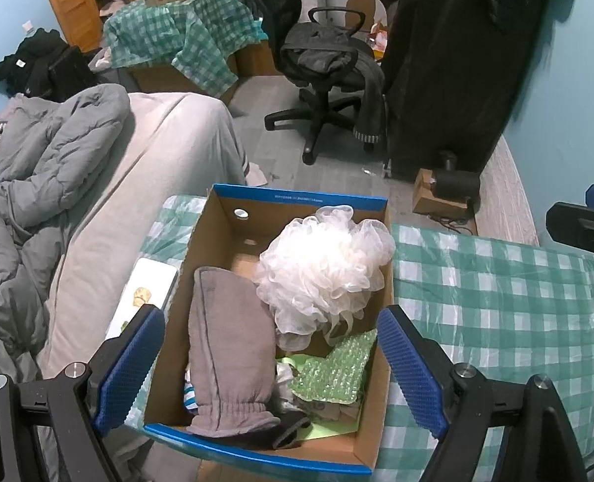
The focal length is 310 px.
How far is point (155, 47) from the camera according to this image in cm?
124.8

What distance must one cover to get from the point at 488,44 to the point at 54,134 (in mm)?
1507

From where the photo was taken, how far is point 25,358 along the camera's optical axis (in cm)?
49.3

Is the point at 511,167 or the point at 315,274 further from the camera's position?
the point at 511,167

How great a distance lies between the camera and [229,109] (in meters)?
1.739

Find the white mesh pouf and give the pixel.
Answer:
(321,266)

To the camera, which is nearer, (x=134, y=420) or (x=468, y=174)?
(x=134, y=420)

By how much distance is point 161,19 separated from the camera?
43.92 inches

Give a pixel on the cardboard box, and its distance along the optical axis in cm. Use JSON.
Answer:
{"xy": [300, 199], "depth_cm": 37.1}

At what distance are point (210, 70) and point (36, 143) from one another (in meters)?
0.942

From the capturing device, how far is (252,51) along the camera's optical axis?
5.741ft

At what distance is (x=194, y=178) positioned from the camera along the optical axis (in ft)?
3.231

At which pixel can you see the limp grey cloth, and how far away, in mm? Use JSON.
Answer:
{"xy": [229, 336], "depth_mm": 310}

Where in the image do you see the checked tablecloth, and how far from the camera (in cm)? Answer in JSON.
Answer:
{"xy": [508, 286], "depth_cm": 40.2}

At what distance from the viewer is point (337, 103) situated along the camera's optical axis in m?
1.540

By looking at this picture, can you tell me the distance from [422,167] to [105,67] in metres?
1.936

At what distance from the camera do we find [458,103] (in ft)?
3.097

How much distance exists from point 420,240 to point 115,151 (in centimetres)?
103.1

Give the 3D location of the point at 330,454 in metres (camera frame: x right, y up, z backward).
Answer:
(0.043, -0.242, -0.280)

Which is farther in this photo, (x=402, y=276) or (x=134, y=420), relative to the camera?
(x=402, y=276)

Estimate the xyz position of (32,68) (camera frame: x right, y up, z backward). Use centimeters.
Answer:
(-146.8, 96.2, -100.2)
